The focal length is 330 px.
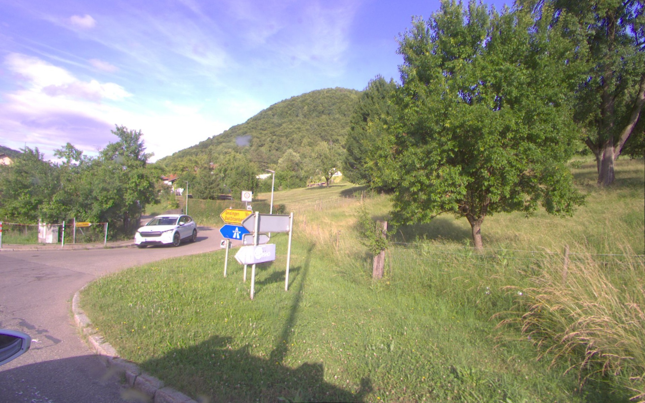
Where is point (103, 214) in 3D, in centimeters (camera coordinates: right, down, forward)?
(-1195, 34, 1800)

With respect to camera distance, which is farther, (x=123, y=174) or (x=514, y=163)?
(x=123, y=174)

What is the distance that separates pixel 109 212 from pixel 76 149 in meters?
3.73

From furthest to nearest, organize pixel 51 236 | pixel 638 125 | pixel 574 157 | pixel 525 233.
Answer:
pixel 638 125, pixel 51 236, pixel 525 233, pixel 574 157

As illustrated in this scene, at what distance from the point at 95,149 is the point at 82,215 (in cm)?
389

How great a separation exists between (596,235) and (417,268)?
8.34 meters

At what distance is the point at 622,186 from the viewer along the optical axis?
20.0m

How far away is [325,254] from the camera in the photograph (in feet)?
39.3

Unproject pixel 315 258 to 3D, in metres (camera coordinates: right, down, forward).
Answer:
(-0.29, 1.85, 12.48)

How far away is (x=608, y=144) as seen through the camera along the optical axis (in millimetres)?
21672

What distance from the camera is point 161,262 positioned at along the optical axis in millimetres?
9796

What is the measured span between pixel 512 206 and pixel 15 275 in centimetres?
1406

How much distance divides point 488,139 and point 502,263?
2823 mm

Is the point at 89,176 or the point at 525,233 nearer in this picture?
the point at 525,233

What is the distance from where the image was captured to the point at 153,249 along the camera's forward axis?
48.9 feet

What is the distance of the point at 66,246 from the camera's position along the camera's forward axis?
1484cm

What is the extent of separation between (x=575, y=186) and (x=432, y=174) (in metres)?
3.84

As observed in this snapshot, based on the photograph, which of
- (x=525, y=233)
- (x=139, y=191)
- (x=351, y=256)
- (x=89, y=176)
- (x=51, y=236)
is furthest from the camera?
(x=139, y=191)

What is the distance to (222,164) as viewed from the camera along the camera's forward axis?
66554 millimetres

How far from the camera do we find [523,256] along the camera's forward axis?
29.4ft

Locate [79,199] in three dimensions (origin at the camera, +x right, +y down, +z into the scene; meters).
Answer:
(-12.46, -0.37, 16.89)

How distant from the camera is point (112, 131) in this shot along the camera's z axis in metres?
19.6
